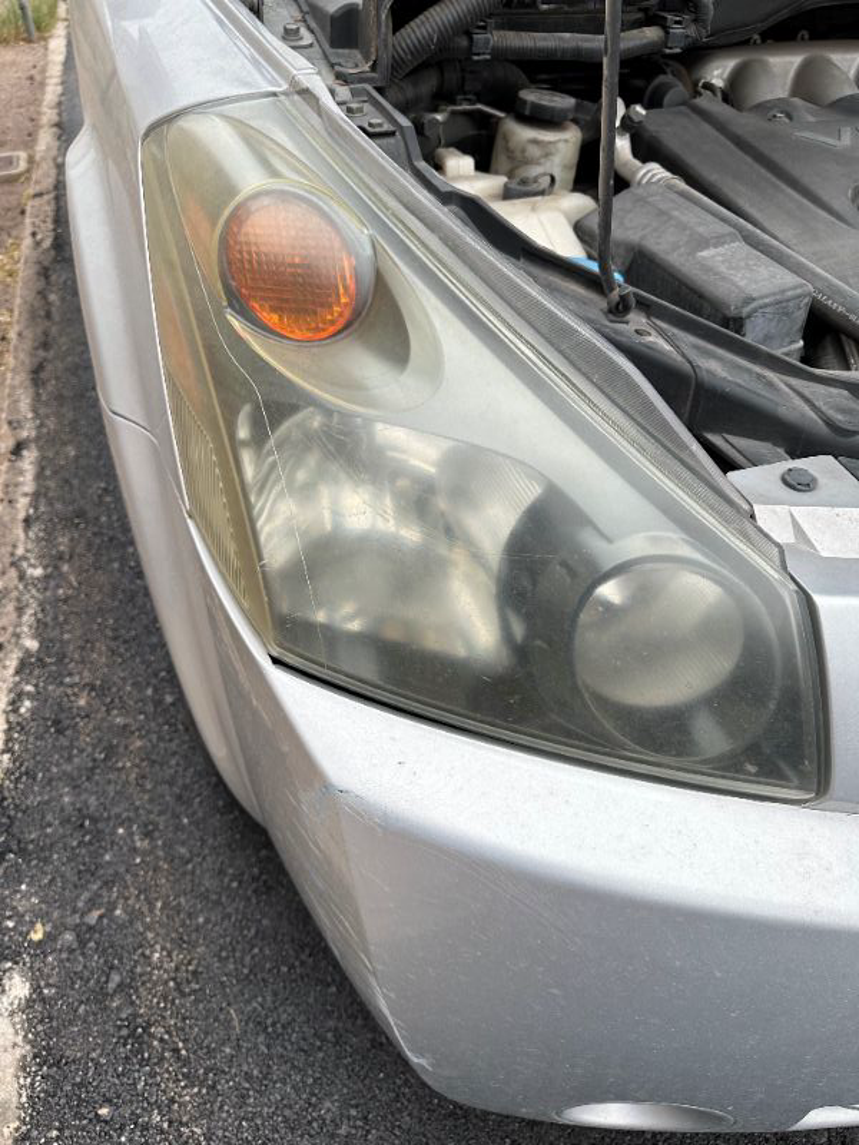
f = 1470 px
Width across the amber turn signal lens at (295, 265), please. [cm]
10.6 cm.
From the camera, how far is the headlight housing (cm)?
91.7 cm.
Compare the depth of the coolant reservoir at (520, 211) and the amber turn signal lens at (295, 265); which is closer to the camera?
The amber turn signal lens.
